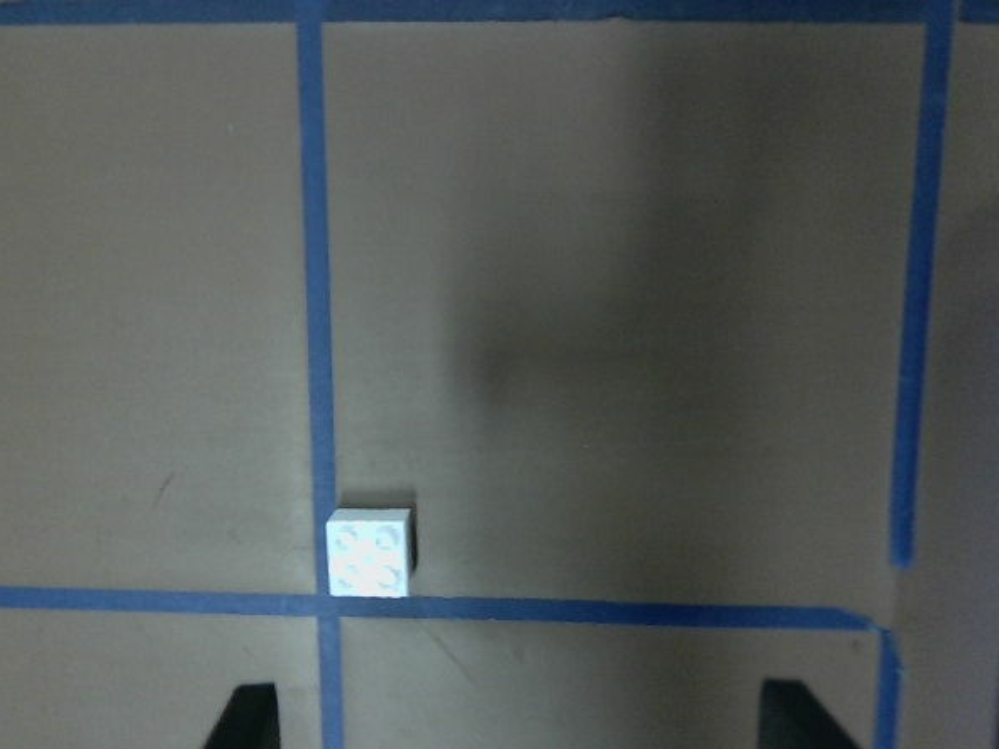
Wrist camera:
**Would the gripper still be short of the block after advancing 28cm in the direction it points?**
no

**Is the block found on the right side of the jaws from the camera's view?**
no

